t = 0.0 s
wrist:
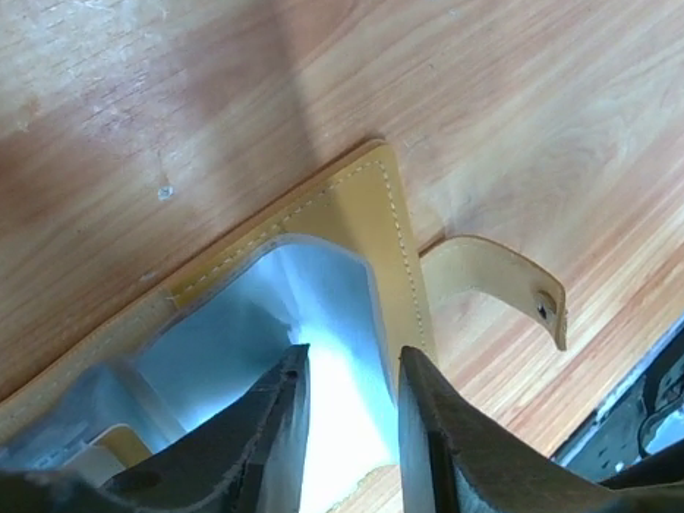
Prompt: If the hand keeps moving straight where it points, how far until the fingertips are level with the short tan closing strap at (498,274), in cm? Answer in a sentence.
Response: In the gripper's forward direction, the gap from the tips to the short tan closing strap at (498,274) measures 3.1 cm.

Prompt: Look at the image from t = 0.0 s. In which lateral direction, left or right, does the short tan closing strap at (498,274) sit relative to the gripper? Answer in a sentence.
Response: With the gripper as reference, the short tan closing strap at (498,274) sits to the right.

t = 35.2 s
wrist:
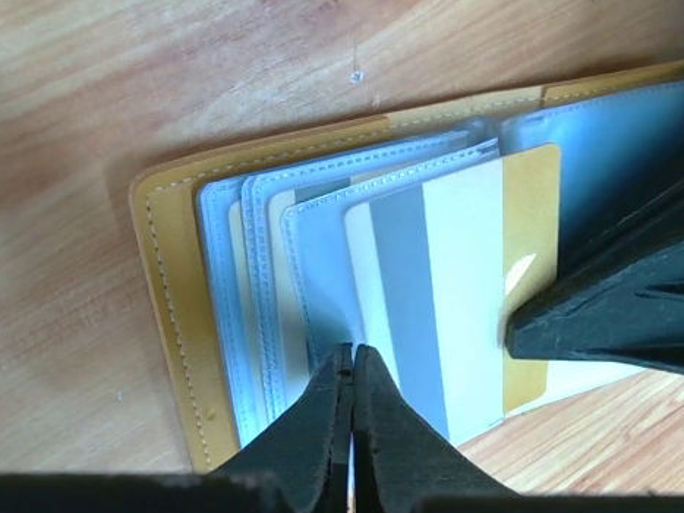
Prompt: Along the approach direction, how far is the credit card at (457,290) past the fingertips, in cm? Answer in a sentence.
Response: In the pointing direction, the distance still to close between the jaws and the credit card at (457,290) is 1.7 cm.

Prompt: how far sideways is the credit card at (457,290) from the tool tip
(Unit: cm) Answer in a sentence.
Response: To be in line with the credit card at (457,290), the fingertips should slide 2.6 cm to the right.

